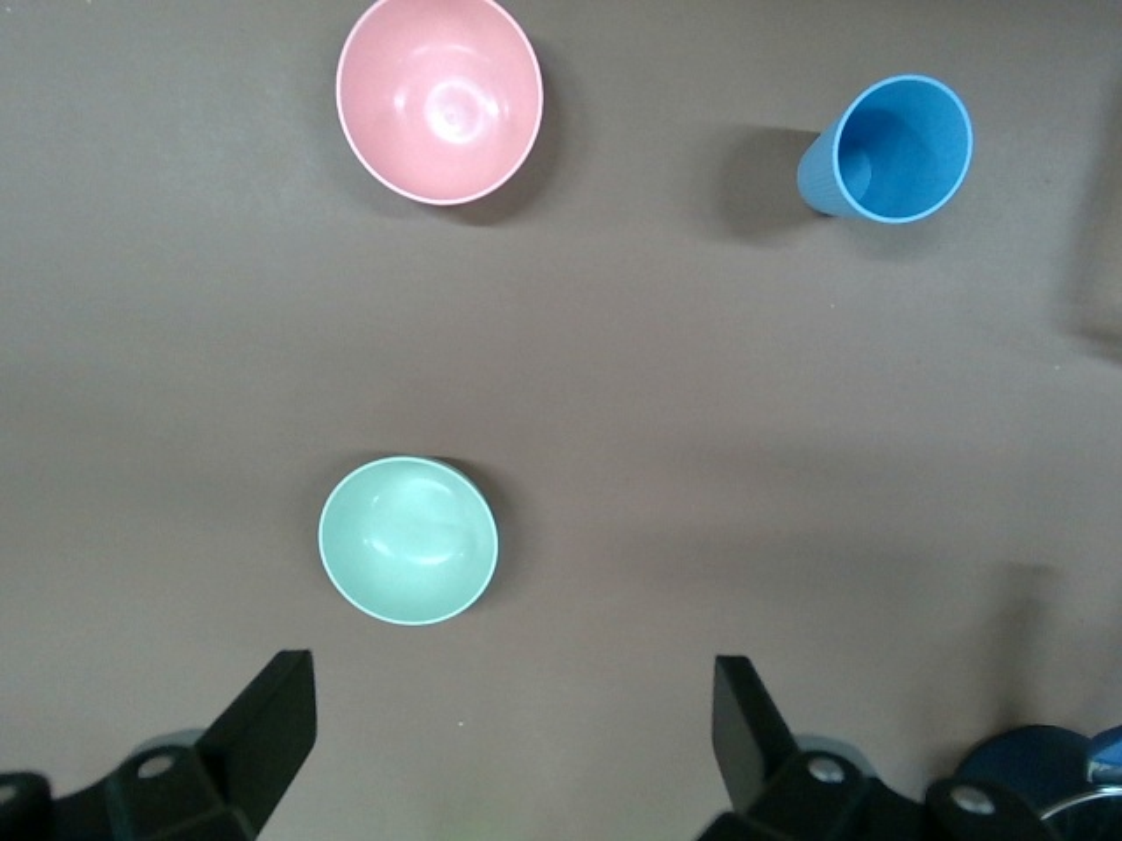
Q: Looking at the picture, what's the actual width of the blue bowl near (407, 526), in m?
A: Roughly 0.137 m.
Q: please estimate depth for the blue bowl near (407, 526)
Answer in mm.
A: Roughly 560 mm.
